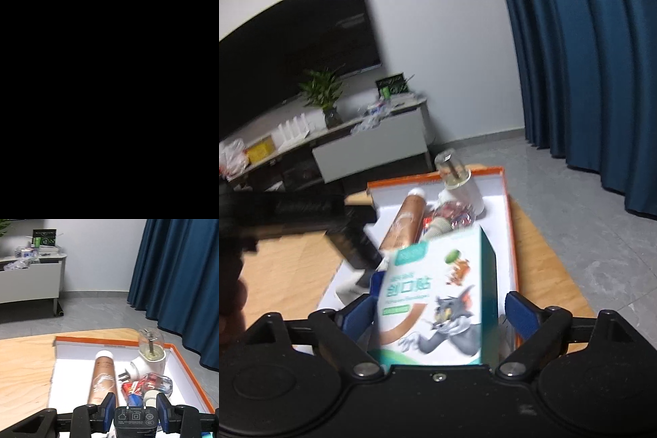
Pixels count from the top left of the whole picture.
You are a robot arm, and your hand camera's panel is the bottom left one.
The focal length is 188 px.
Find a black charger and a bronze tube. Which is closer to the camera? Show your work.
Black charger: pixel (135, 424), depth ≈ 11.3 cm
Bronze tube: pixel (103, 379), depth ≈ 28.6 cm
Comparison: 11.3 < 28.6
Closer: black charger
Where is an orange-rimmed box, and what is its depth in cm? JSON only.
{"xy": [179, 371], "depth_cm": 34.9}
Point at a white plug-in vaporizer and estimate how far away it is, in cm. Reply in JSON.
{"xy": [149, 359], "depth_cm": 30.6}
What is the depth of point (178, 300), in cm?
132.2
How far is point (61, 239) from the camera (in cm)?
126.3
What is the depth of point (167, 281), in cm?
140.3
